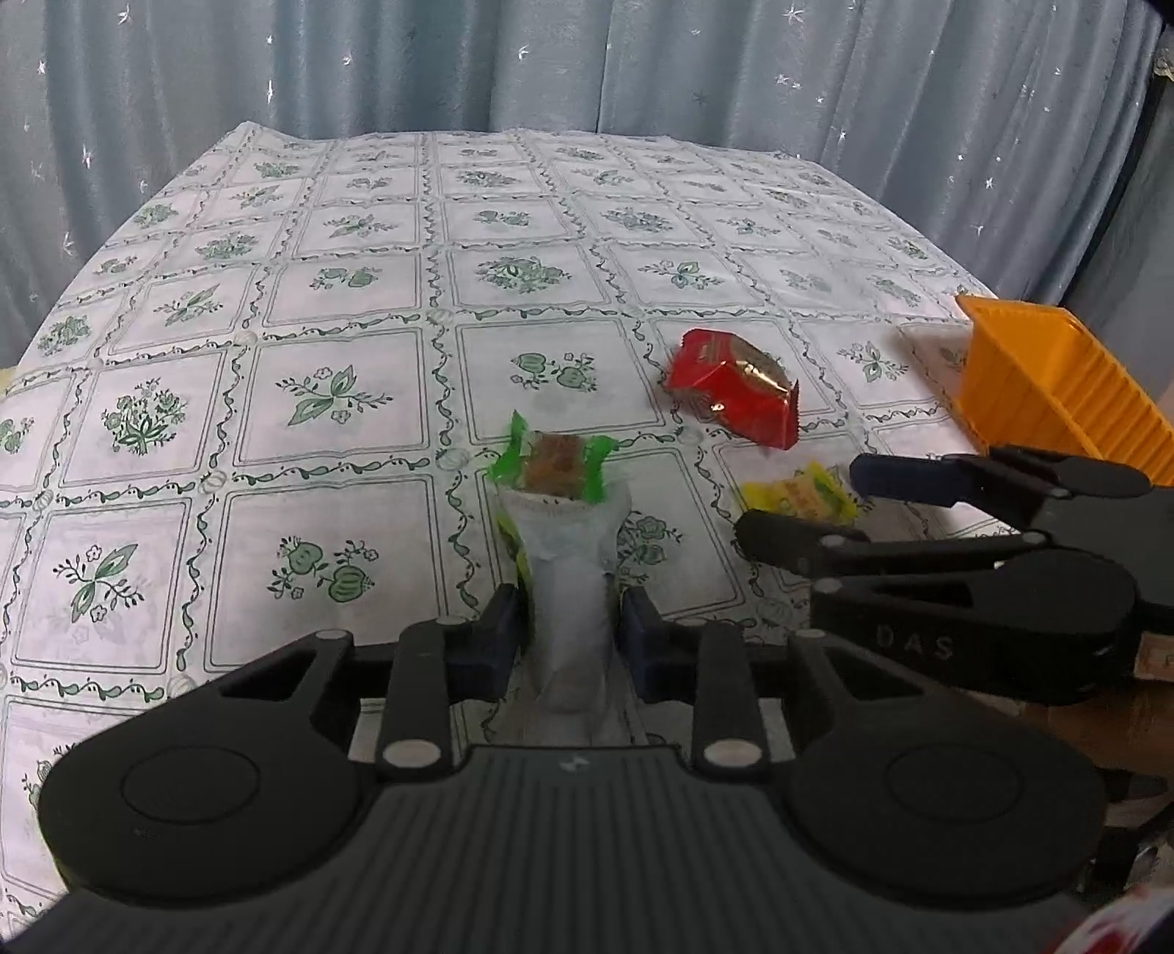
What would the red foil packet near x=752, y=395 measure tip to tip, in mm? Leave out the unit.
63

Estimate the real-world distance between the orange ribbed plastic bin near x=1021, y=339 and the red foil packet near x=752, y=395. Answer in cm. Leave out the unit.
25.0

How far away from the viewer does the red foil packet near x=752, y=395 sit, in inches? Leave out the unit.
8.9

